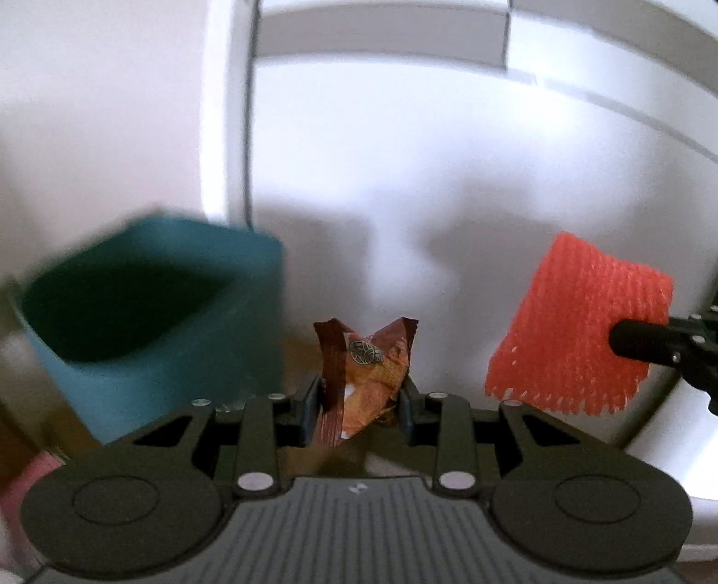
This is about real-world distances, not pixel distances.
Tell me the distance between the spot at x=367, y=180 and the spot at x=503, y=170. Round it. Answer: about 8 inches
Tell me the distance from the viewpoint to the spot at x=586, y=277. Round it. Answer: about 6 inches
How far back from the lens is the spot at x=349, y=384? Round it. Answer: about 5 inches
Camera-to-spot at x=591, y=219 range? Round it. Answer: about 16 inches
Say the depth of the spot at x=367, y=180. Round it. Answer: about 21 inches
